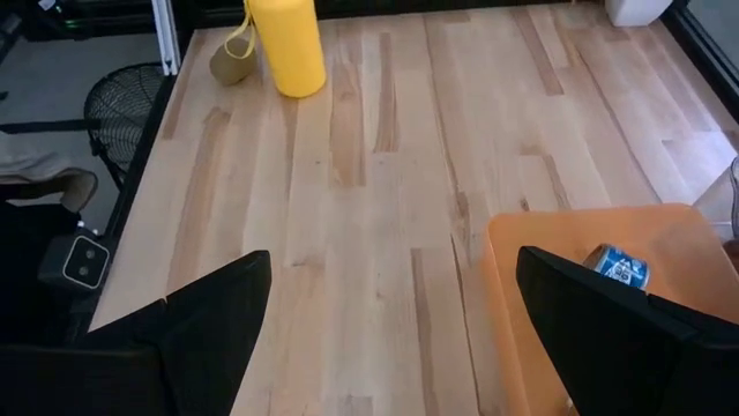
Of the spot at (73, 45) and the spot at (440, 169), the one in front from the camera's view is the spot at (440, 169).
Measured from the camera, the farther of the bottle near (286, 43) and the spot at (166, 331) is the bottle near (286, 43).
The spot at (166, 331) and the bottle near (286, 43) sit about 44.1 centimetres from each other.
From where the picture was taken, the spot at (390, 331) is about 34.5 centimetres away.
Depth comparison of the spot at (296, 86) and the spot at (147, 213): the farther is the spot at (296, 86).
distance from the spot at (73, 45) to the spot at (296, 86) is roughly 224.7 centimetres
